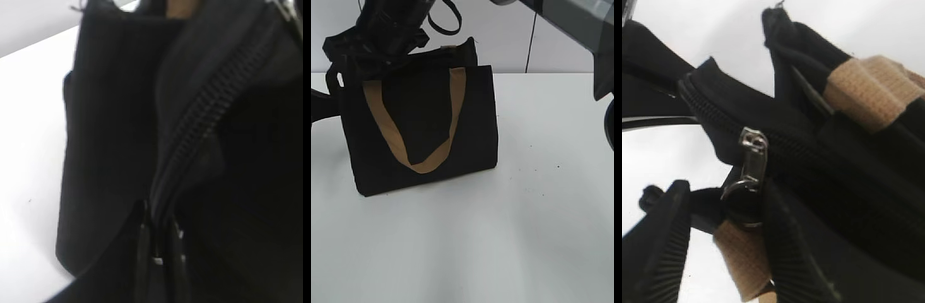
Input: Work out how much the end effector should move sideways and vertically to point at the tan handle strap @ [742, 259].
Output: Right 0.005 meters; down 0.009 meters.
